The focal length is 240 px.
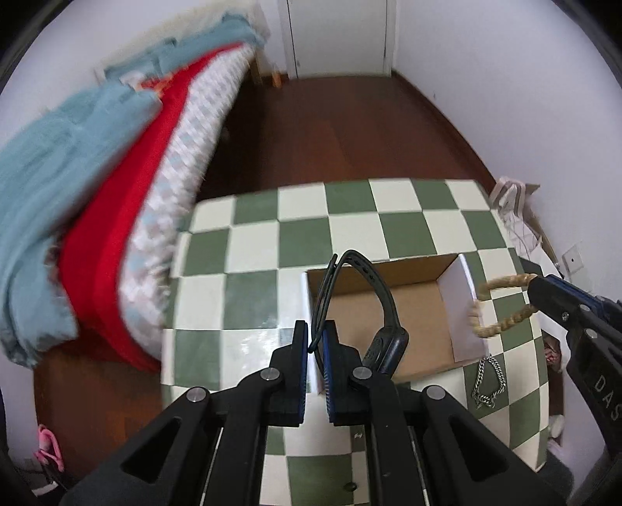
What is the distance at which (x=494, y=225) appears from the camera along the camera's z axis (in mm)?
314

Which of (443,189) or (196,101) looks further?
(196,101)

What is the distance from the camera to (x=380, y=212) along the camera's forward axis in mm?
334

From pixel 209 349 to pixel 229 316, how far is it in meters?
0.050

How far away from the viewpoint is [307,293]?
0.215 metres

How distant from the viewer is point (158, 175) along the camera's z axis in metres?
0.397

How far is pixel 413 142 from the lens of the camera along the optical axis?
1076mm

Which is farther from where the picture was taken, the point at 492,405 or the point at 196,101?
the point at 196,101

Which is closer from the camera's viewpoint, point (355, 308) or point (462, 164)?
point (355, 308)

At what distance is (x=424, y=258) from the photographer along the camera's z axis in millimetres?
227

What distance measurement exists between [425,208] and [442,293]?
0.141 m

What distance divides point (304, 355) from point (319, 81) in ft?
6.842

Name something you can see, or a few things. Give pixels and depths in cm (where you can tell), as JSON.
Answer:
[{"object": "black wristband", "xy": [383, 300]}, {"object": "open white cardboard box", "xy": [461, 308], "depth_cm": 22.3}, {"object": "bracelet", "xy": [502, 308]}, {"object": "silver chain", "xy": [488, 380]}]

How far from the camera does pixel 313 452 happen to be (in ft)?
0.659

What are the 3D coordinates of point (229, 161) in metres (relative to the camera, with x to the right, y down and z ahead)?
(-0.418, -0.516, 1.069)

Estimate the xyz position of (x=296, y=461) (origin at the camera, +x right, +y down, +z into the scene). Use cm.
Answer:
(-1.8, 21.7, 19.6)

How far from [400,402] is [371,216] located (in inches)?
11.57

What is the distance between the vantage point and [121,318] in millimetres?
272
